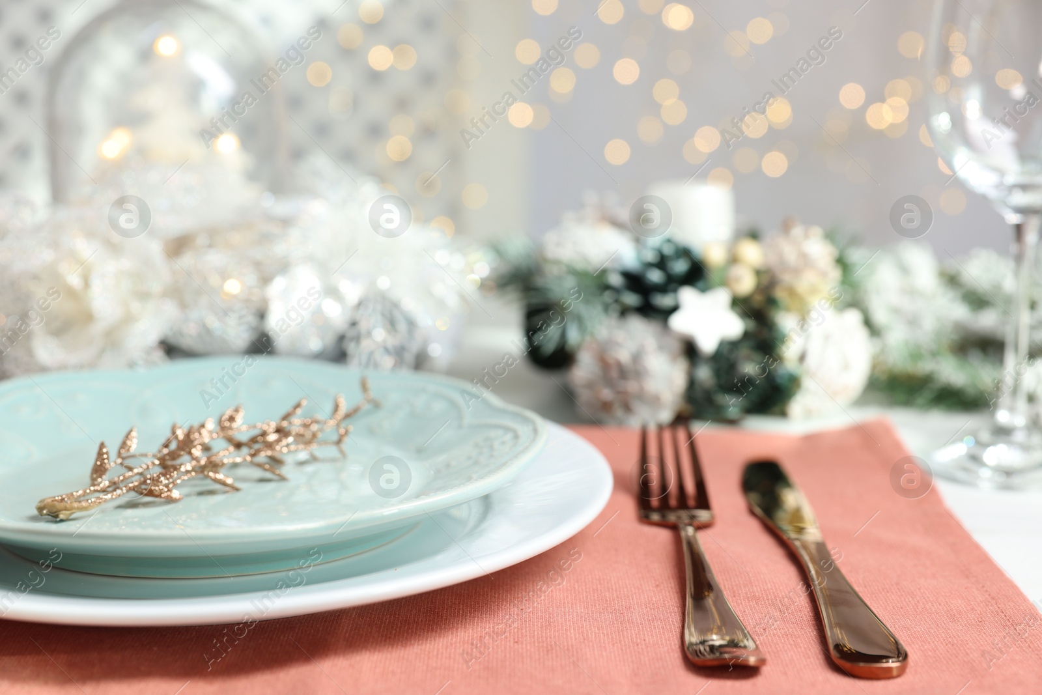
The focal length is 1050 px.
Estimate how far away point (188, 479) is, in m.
0.37
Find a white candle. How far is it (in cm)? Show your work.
Pixel: (697, 212)
Edges: (650, 185), (734, 231)
Span in the image = sqrt((734 - 650)^2 + (231 - 185)^2) = 96 px
Real span: about 6.1 cm
Depth = focal length * real span / span in the image = 1050 * 6.1 / 96 = 66.7 cm
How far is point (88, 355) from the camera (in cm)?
52.7
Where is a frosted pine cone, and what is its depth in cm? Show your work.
Pixel: (630, 373)
Edges: (571, 385), (687, 361)
Span in the image = sqrt((687 - 571)^2 + (385 - 361)^2) = 118 px
Real span: about 6.4 cm
Depth = focal length * real span / span in the image = 1050 * 6.4 / 118 = 56.9 cm
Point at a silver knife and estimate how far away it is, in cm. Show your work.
Pixel: (826, 578)
Edges: (753, 463), (886, 677)
Span in the image = sqrt((886 - 753)^2 + (677 - 463)^2) = 252 px
Real span: about 8.3 cm
Depth = focal length * real span / span in the image = 1050 * 8.3 / 252 = 34.6 cm
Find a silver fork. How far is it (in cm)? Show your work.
Pixel: (703, 587)
Edges: (659, 428), (727, 664)
Span in the image = sqrt((727 - 659)^2 + (664 - 428)^2) = 246 px
Real span: about 7.9 cm
Depth = focal length * real span / span in the image = 1050 * 7.9 / 246 = 33.7 cm
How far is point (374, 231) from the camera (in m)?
0.60
